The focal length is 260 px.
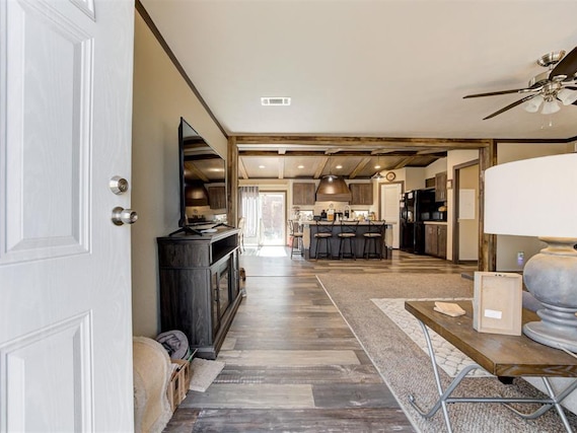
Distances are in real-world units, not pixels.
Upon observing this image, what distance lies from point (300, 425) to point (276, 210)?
782 cm

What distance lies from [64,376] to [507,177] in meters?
1.48

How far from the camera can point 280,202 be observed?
9.04m

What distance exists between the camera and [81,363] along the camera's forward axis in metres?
0.63

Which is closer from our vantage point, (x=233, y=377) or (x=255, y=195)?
(x=233, y=377)

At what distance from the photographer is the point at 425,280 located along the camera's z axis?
14.5ft

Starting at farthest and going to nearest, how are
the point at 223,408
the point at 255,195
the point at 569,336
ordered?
1. the point at 255,195
2. the point at 223,408
3. the point at 569,336

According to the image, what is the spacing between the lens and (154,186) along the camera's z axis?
178cm

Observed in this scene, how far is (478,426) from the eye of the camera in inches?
55.2

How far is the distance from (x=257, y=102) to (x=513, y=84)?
268 centimetres

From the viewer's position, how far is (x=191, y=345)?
6.22ft

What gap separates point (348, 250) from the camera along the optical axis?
664cm

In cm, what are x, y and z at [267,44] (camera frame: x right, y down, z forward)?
(-17, -134, 202)

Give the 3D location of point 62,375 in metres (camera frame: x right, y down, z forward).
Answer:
(-0.53, 0.37, 0.58)

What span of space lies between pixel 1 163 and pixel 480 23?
268 centimetres

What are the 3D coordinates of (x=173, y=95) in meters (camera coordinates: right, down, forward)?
(-0.97, -1.02, 2.14)

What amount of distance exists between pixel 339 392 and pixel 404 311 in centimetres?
162

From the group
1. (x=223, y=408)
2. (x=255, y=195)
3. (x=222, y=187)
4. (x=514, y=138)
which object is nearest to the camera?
(x=223, y=408)

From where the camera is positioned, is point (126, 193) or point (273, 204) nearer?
point (126, 193)

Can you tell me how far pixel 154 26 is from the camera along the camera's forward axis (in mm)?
1783

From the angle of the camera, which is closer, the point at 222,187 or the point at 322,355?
the point at 322,355

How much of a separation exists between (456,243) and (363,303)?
398 centimetres

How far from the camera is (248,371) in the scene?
1.79 metres
